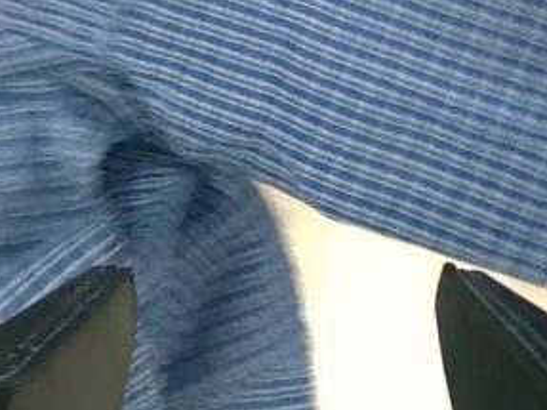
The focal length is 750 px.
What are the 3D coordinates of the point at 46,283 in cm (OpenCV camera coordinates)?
(-9.0, 3.1, 30.1)

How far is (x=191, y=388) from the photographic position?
1.090 ft

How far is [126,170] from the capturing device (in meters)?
0.306

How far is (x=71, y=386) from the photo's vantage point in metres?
0.109

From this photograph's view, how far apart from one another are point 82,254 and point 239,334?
0.242 feet

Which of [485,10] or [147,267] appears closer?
[485,10]

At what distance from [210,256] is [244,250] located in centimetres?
1.5

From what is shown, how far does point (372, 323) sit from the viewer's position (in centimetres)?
31.1

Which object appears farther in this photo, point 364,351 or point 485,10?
point 364,351

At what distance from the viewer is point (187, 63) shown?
0.924 feet

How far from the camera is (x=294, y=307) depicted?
313mm

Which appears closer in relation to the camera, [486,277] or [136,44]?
[486,277]

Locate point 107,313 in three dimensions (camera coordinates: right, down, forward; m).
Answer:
(-0.028, 0.018, 0.129)

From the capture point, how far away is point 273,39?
269mm

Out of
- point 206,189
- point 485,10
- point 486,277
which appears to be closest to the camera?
point 486,277

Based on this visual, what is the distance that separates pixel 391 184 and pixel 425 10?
2.52 inches

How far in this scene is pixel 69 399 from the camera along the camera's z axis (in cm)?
10.8

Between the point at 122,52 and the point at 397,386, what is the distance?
0.176m

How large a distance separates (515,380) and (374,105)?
0.579ft

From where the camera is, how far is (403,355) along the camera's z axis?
1.022ft

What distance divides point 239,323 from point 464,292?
200 millimetres

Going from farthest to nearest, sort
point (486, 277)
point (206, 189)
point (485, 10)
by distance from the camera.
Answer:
point (206, 189)
point (485, 10)
point (486, 277)

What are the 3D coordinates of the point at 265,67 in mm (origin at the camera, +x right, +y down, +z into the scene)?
(-3, -50, 274)
